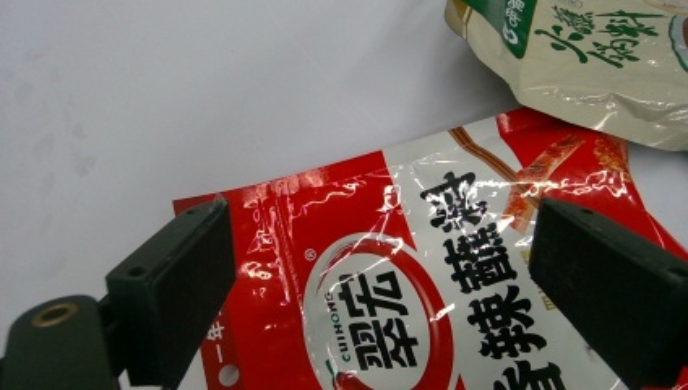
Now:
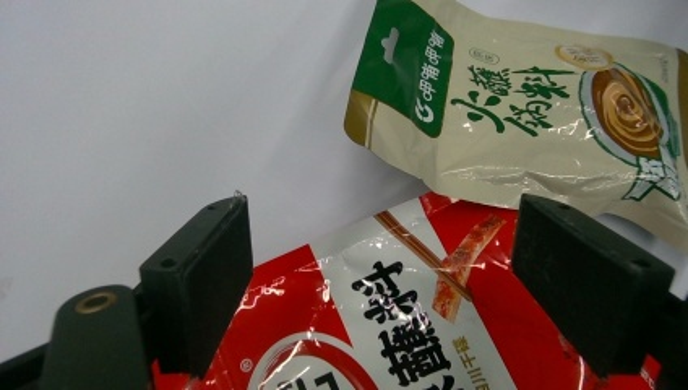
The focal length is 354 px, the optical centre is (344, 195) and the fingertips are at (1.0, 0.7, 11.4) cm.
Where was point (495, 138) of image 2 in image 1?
[578, 67]
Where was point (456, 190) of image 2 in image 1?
[540, 105]
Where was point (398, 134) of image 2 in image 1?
[488, 41]
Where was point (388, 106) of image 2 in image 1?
[481, 16]
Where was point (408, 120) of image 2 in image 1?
[497, 34]
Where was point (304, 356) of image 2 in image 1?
[367, 254]
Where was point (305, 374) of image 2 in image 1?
[368, 271]
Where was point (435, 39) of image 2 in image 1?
out of view
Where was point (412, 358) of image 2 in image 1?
[477, 267]
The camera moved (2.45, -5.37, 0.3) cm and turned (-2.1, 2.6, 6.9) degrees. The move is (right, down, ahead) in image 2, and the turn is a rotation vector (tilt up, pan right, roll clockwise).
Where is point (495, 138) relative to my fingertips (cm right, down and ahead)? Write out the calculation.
In image 1: (578, 67)
Lens distortion: small
Corrected for the turn = (578, 67) rotated by (2.1, -2.6, -6.9) degrees = (542, 30)
Disparity in y = 30 - 138 = -108 px
Pixels from centre = 30 - 195 = -165 px
Depth = (focal length * move down - pixels from centre * move ahead) / disparity = (354 * (-5.37) - (-165) * 0.3) / (-108) = (-1900.98 - (-49.5)) / (-108) = -1851.48 / (-108) = 17.1 cm
Right of the camera = (x - centre x) * depth / focal length = (495 - 344) * 17.1 / 354 = 7.3 cm
Down from the camera = (y - centre y) * depth / focal length = (138 - 195) * 17.1 / 354 = -2.8 cm
Offset = (right, down, depth) - fingertips = (7.3, -2.8, 17.1) - (1.0, 0.7, 11.4) = (6.3, -3.5, 5.7) cm
Between the fingers? no
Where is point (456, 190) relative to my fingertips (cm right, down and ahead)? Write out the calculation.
In image 1: (540, 105)
Lens distortion: small
Corrected for the turn = (540, 105) rotated by (2.1, -2.6, -6.9) degrees = (509, 72)
Disparity in y = 72 - 190 = -118 px
Pixels from centre = 72 - 195 = -123 px
Depth = (focal length * move down - pixels from centre * move ahead) / disparity = (354 * (-5.37) - (-123) * 0.3) / (-118) = (-1900.98 - (-36.9)) / (-118) = -1864.08 / (-118) = 15.8 cm
Right of the camera = (x - centre x) * depth / focal length = (456 - 344) * 15.8 / 354 = 5.0 cm
Down from the camera = (y - centre y) * depth / focal length = (190 - 195) * 15.8 / 354 = -0.2 cm
Offset = (right, down, depth) - fingertips = (5.0, -0.2, 15.8) - (1.0, 0.7, 11.4) = (4.0, -0.9, 4.4) cm
Between the fingers? no
